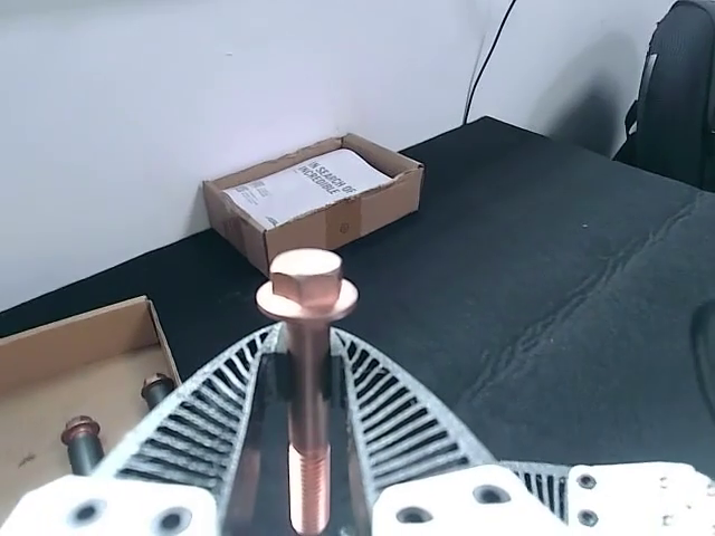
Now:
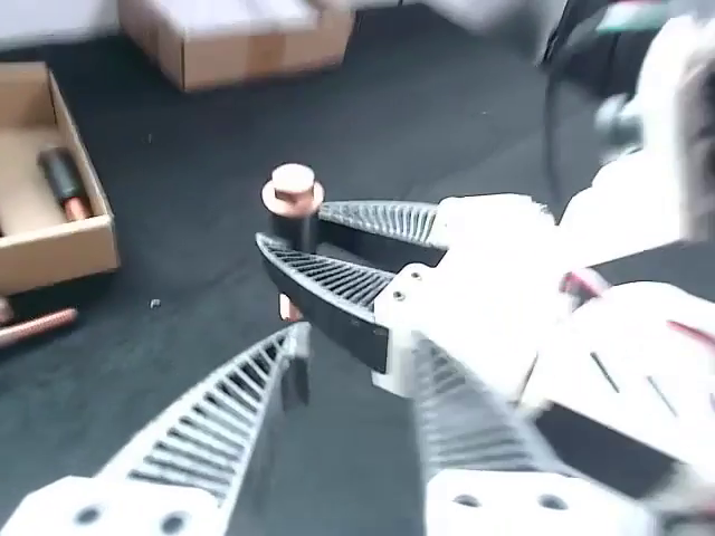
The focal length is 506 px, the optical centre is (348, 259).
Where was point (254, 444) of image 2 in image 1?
on the gripper
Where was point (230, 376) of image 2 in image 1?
on the gripper
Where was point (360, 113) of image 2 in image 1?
[448, 259]
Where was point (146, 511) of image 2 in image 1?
on the gripper
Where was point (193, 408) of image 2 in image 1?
on the gripper
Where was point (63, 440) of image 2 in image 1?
out of view
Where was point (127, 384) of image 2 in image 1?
out of view
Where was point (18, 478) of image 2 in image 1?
out of view
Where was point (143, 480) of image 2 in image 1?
on the gripper
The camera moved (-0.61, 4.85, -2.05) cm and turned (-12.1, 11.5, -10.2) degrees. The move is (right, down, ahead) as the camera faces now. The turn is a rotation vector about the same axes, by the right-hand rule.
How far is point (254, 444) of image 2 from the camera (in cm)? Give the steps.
In image 1: it moves with the camera, so can't triangulate
Depth by eye ≈ 9.1 cm
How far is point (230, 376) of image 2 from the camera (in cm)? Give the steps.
In image 1: it moves with the camera, so can't triangulate
Depth by eye ≈ 11.0 cm
